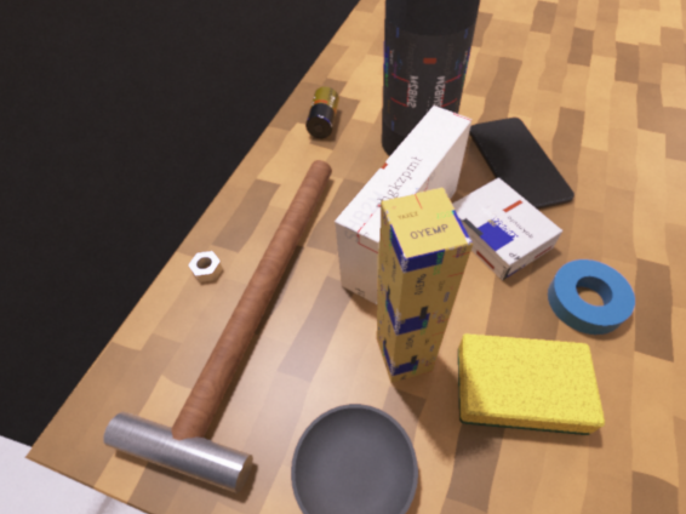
Input: depth of the battery seen at [323, 113] relative to the sponge seen at [527, 384], how much more
Use centimeters. Use a full sentence.
Output: The additional distance from the camera to the battery seen at [323, 113], beyond the sponge seen at [527, 384], is 20.3 cm.
Input: depth of the spot at pixel [656, 479] relative to the box seen at [417, 279], how much more
Use centimeters. Use a full sentence.
Output: The additional distance from the camera to the spot at pixel [656, 479], beyond the box seen at [417, 279], is 7.4 cm.
Input: depth of the spot at pixel [628, 290] relative to the spot at pixel [502, 389], how much more
Use centimeters. Use a full sentence.
Output: The additional distance from the camera to the spot at pixel [628, 290], beyond the spot at pixel [502, 389], is 5.6 cm.
Input: depth of the spot at pixel [464, 171] relative to the spot at pixel [429, 60], how much more
Use centimeters. Use a full sentence.
Output: The additional distance from the camera to the spot at pixel [464, 171], beyond the spot at pixel [429, 60], is 9.8 cm.
Input: Please give distance of the box seen at [417, 279] from the battery seen at [323, 113]. Use centimeters. Use a full sentence.
Output: Measured in 3D, the distance from the box seen at [417, 279] to the battery seen at [323, 113] is 35.4 cm.
Input: Tell me how far it is between the spot at pixel [628, 290] and the spot at pixel [502, 389]. Use centimeters. Use a full sentence.
Output: Taking depth into account, the spot at pixel [628, 290] and the spot at pixel [502, 389] are 16.4 cm apart.
Input: From the camera, how far is the spot at pixel [472, 381]? Use centimeters. Use a full sentence.
Output: Relative to the camera, the spot at pixel [472, 381] sits at a depth of 33.9 cm.
Input: Give the depth of the spot at pixel [378, 457] relative to the camera. Use centimeters. Use a full sentence.
Output: Along the camera's viewing axis, the spot at pixel [378, 457] is 33.4 cm out.
